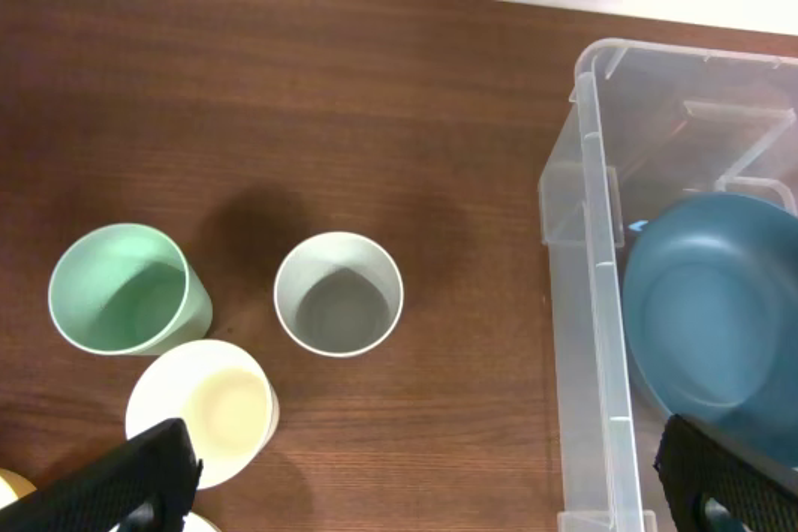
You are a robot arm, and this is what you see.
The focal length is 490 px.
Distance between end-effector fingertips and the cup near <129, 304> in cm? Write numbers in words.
thirty-three centimetres
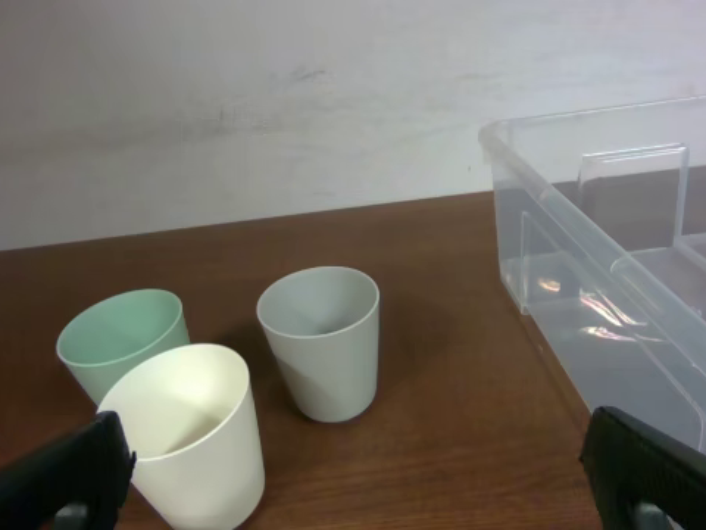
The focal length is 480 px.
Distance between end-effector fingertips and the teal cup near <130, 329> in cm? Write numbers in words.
twenty-nine centimetres
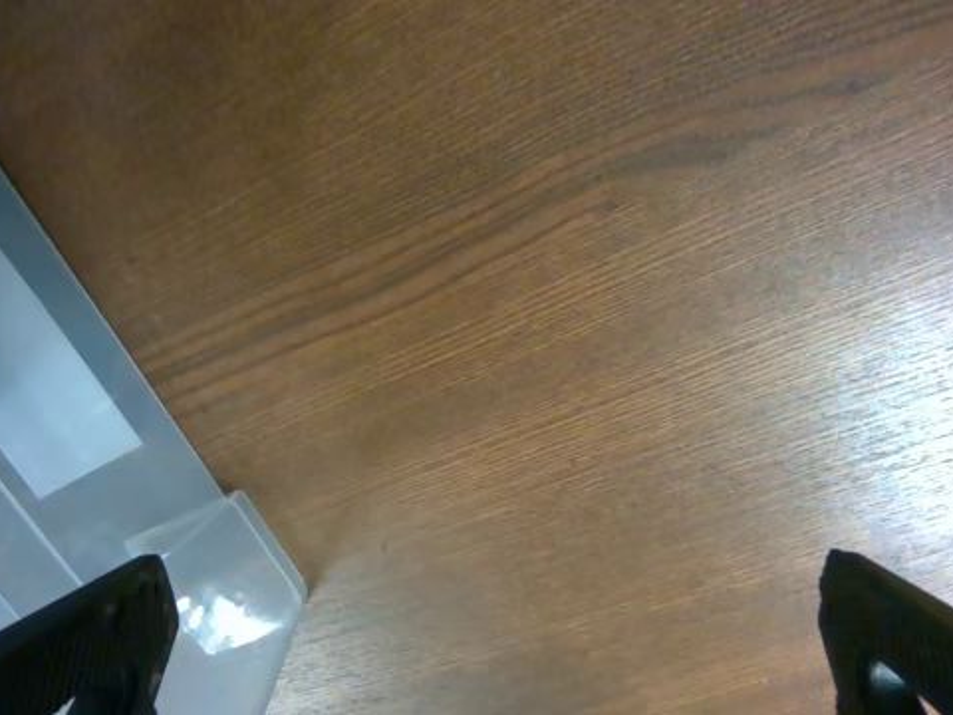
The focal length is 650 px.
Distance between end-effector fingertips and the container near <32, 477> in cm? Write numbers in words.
thirty-one centimetres
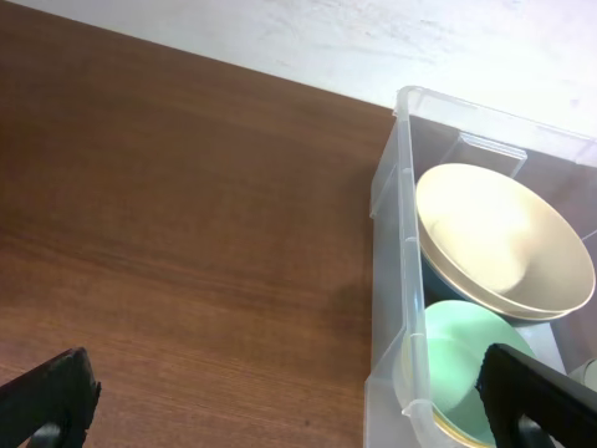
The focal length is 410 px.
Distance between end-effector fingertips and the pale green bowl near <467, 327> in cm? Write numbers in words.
thirty-two centimetres
